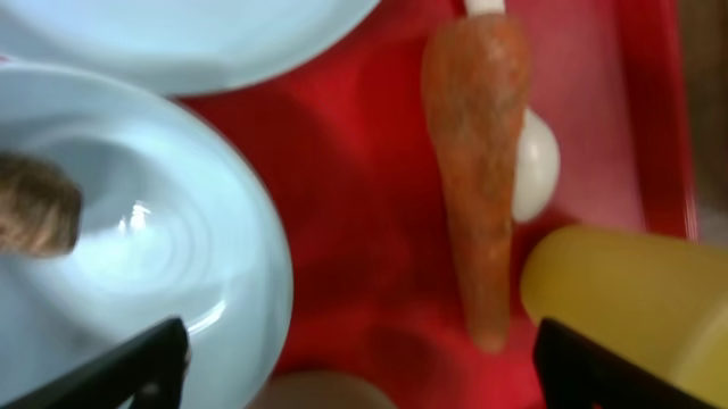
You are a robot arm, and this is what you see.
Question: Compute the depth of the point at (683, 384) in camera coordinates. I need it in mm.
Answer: The range from the camera to the point at (683, 384) is 102 mm.

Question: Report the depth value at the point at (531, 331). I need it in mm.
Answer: Seen from the camera, the point at (531, 331) lies at a depth of 195 mm.

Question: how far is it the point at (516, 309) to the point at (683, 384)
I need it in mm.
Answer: Straight-line distance, the point at (516, 309) to the point at (683, 384): 88 mm.

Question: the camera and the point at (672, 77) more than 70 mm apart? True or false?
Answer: true

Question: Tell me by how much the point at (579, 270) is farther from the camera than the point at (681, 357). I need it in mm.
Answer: The distance from the camera to the point at (579, 270) exceeds that to the point at (681, 357) by 45 mm.

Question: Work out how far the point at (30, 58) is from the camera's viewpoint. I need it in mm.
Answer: Measured from the camera, the point at (30, 58) is 117 mm away.

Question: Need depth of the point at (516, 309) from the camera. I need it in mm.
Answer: The point at (516, 309) lies at roughly 189 mm from the camera.

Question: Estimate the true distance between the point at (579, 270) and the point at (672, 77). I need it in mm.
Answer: In the real scene, the point at (579, 270) and the point at (672, 77) are separated by 97 mm, point to point.

